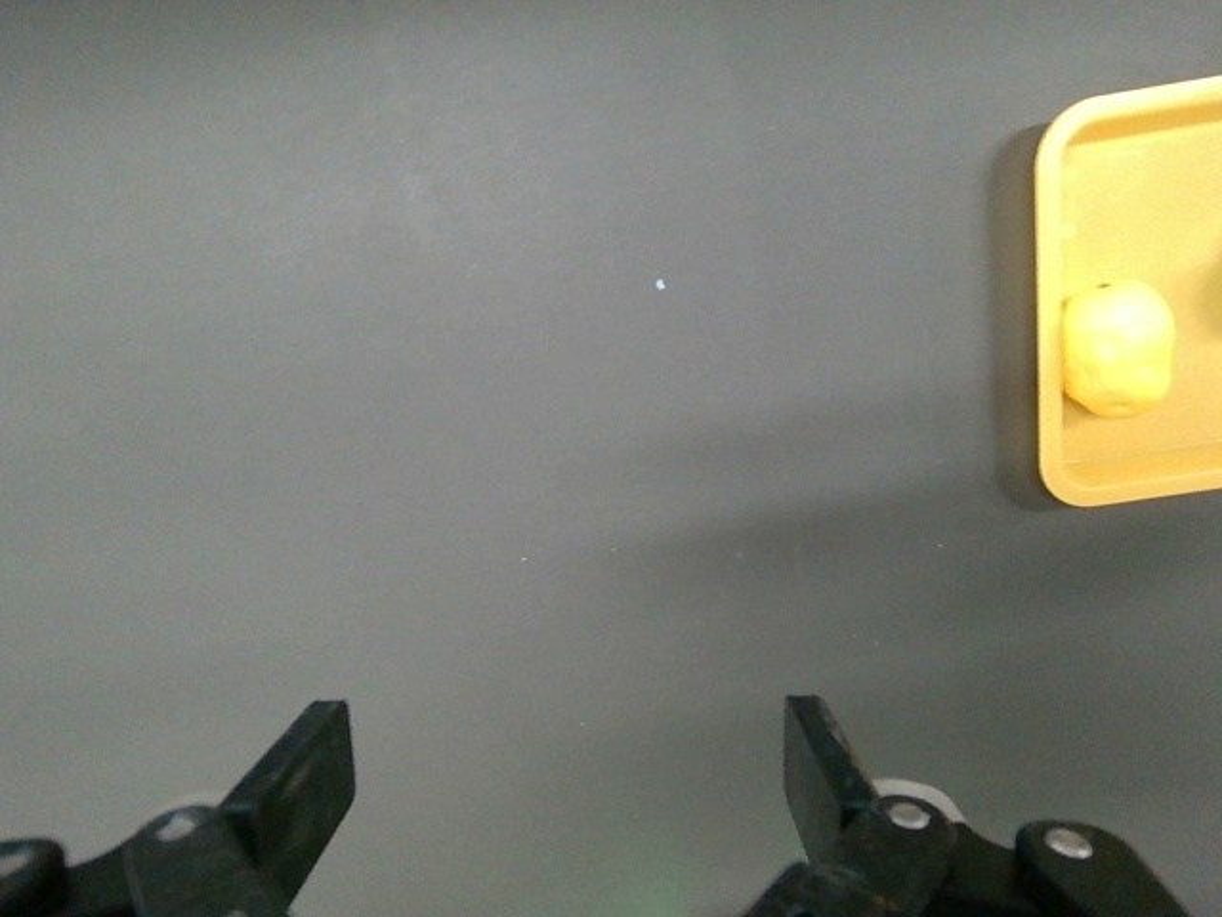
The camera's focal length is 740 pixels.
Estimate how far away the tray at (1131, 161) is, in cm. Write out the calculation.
Physical size ≈ 26.4 cm
Edge pixels: (1128, 92), (1128, 499)
Size in the image = 499 − 92 = 407 px
Depth = focal length × physical size / size in the image = 740 × 26.4 / 407 = 48.0 cm
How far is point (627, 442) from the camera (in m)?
0.528
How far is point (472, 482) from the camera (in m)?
0.536
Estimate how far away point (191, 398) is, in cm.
52.0
